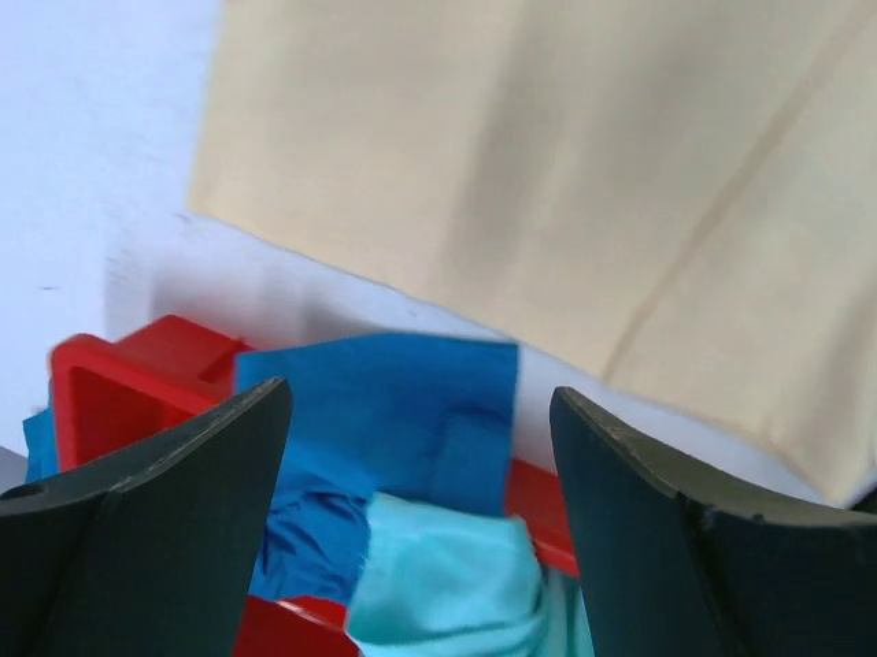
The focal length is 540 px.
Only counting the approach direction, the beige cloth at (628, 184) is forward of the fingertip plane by 13.1 cm.
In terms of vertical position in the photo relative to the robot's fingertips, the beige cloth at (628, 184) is further up.
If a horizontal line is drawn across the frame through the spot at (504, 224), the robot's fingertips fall below it.
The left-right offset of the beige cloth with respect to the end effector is 9.2 cm to the right.
